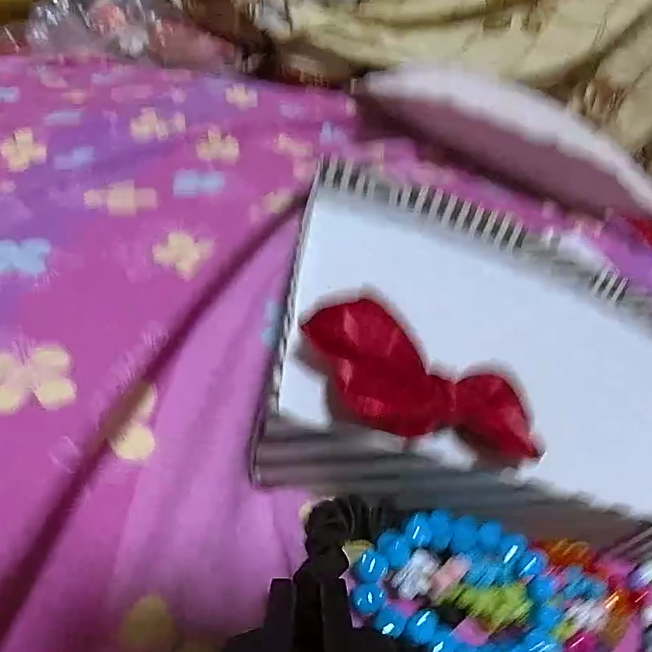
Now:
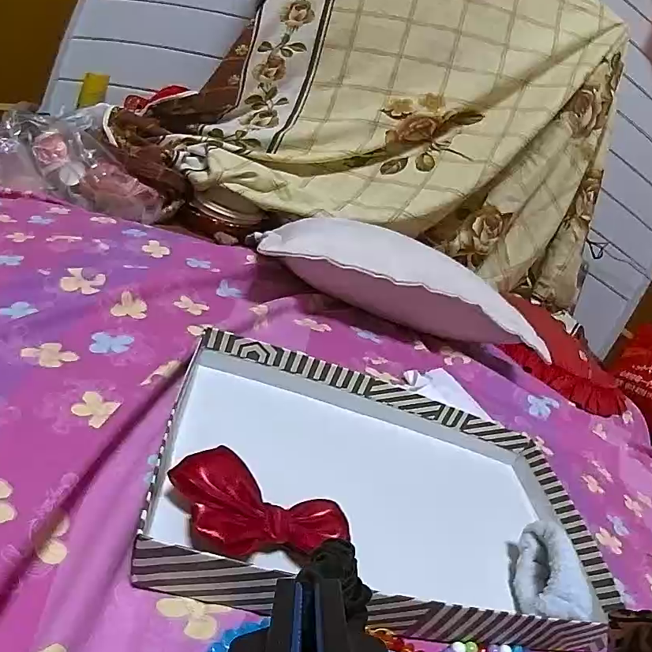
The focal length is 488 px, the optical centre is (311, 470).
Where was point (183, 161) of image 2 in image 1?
[261, 14]
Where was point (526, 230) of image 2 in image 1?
[640, 106]
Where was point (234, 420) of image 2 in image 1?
[367, 265]
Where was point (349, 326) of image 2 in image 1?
[473, 179]
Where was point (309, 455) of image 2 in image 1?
[462, 312]
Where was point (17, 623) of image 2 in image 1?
[79, 554]
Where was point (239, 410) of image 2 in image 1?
[371, 255]
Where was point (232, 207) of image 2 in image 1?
[319, 62]
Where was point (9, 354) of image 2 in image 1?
[69, 200]
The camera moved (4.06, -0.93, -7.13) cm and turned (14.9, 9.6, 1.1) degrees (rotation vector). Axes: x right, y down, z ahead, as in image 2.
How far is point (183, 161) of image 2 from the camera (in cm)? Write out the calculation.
Same point in image 1: (261, 14)
Lens distortion: too large to triangulate
Estimated depth ≈ 76.2 cm
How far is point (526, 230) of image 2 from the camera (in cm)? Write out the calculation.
Same point in image 1: (640, 106)
Lens distortion: too large to triangulate
Estimated depth ≈ 96.4 cm
